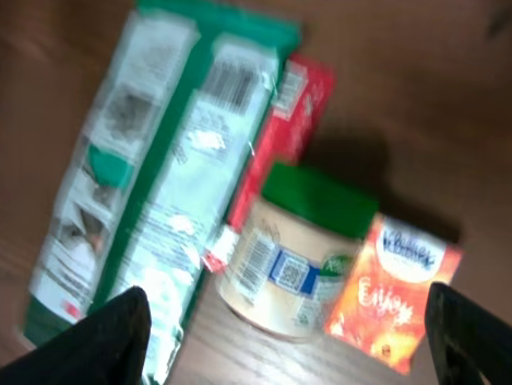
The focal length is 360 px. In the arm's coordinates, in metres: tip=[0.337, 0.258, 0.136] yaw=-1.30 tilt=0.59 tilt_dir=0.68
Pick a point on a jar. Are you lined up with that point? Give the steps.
Jar: at (281, 282)
Spot straight below the gripper: (326, 275)
Gap right in the picture ≈ -0.022 m
Gap up in the picture ≈ -0.003 m
Picture right, in the arm's axes = (cos(yaw), sin(yaw)) = (cos(-1.30), sin(-1.30)) = (0.267, -0.964)
Picture up, in the arm's axes = (-sin(yaw), cos(yaw)) = (0.964, 0.267)
Move = gap right × picture right + gap up × picture up = -0.022 × (0.267, -0.964) + (-0.003) × (0.964, 0.267) = (-0.009, 0.020) m
Target = tip + move = (0.337, 0.258) + (-0.009, 0.020) = (0.328, 0.278) m
Length of the move = √((-0.009)² + 0.020²) = 0.022 m
Lined up (within 0.02 m)? 0.022 ≥ 0.02, so no
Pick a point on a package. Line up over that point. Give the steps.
Package: at (407, 259)
Spot straight below the gripper: (326, 275)
Gap right in the picture ≈ 0.041 m
Gap up in the picture ≈ 0.006 m
Picture right, in the arm's axes = (cos(yaw), sin(yaw)) = (cos(-1.30), sin(-1.30)) = (0.267, -0.964)
Picture up, in the arm's axes = (-sin(yaw), cos(yaw)) = (0.964, 0.267)
Move = gap right × picture right + gap up × picture up = 0.041 × (0.267, -0.964) + 0.006 × (0.964, 0.267) = (0.017, -0.038) m
Target = tip + move = (0.337, 0.258) + (0.017, -0.038) = (0.354, 0.220) m
Length of the move = √(0.017² + (-0.038)²) = 0.042 m
Lined up already (within 0.02 m)? 0.042 ≥ 0.02, so no
